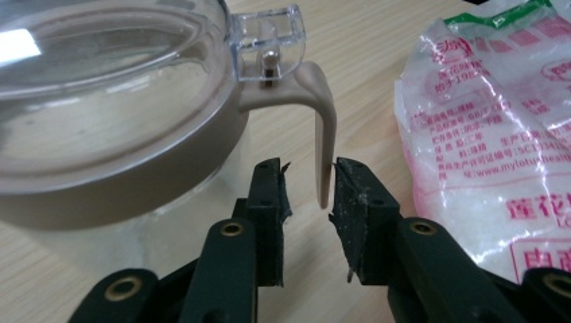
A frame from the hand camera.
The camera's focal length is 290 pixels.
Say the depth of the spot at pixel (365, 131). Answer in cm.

19.5 centimetres

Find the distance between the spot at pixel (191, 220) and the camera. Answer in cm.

14.6 centimetres

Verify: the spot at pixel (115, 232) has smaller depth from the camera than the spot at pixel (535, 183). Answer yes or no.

No

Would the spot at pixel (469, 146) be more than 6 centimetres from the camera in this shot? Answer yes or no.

Yes

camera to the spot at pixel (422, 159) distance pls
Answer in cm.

13.4 centimetres

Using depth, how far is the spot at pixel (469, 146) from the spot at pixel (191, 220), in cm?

13.3 centimetres

